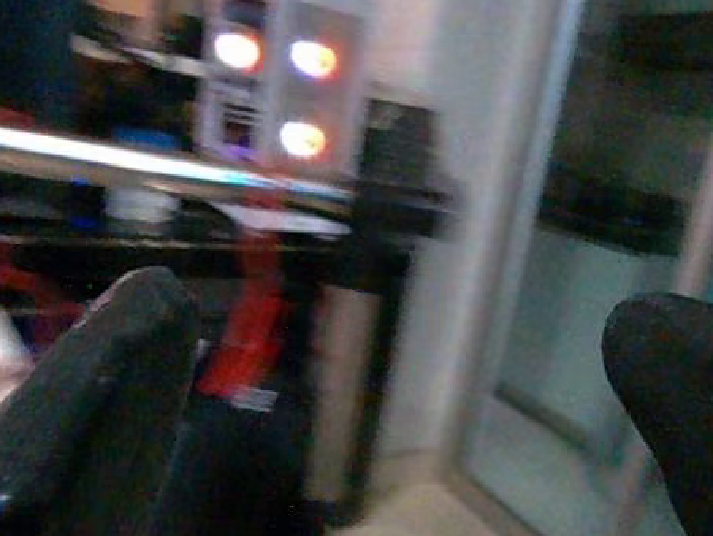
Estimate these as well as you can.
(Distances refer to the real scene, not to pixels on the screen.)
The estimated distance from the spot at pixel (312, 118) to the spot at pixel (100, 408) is 106.9cm.
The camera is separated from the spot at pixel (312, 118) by 109.9cm.
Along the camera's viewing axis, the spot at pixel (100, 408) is 6.6cm out.
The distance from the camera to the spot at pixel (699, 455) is 7.8cm.
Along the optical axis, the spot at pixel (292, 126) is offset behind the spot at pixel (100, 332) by 101.2cm.
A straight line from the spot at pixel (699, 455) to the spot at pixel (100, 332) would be 7.4cm long.
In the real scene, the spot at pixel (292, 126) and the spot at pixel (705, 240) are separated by 72.3cm, point to point.
